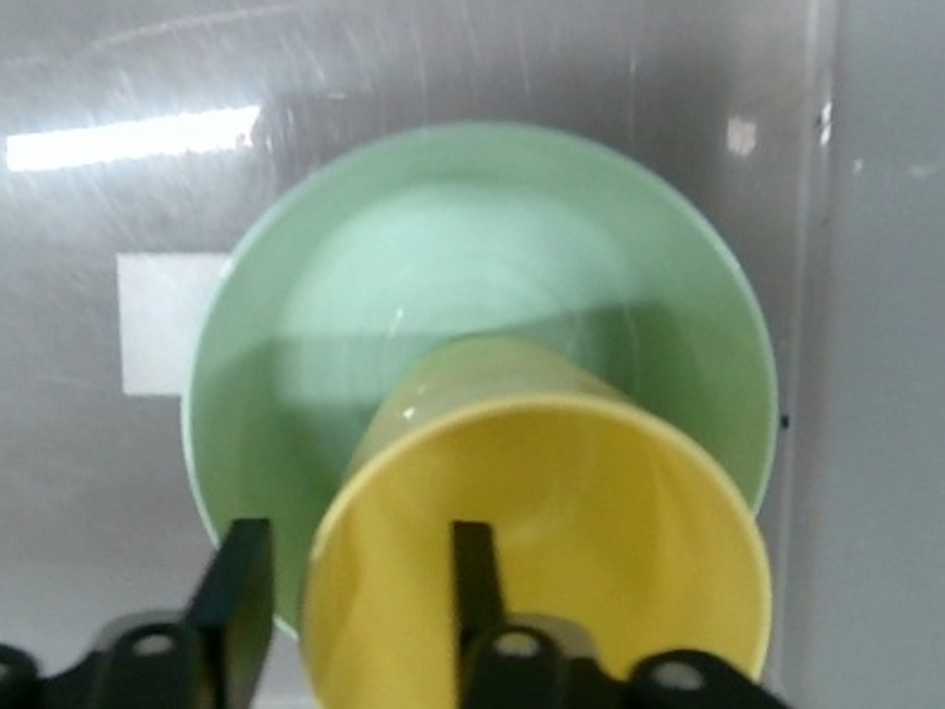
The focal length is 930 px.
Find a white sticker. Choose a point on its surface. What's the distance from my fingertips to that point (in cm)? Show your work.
Where the fingertips would meet: at (356, 611), depth ≈ 16.4 cm
White sticker: at (158, 324), depth ≈ 23.4 cm
Ahead = object depth - fingertip depth = 23.4 - 16.4 = 7.0 cm
Right of the fingertips ≈ -5.5 cm
Down from the fingertips ≈ -4.6 cm
Distance = sqrt(ahead^2 + right^2 + down^2) = sqrt(7.0^2 + (-5.5)^2 + (-4.6)^2) = 10.0 cm
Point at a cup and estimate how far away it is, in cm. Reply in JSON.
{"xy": [574, 515], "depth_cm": 22.3}
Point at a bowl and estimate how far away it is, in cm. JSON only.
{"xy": [455, 277], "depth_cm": 23.2}
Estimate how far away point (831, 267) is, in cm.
22.9
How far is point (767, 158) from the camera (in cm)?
22.9
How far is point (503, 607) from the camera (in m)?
0.131
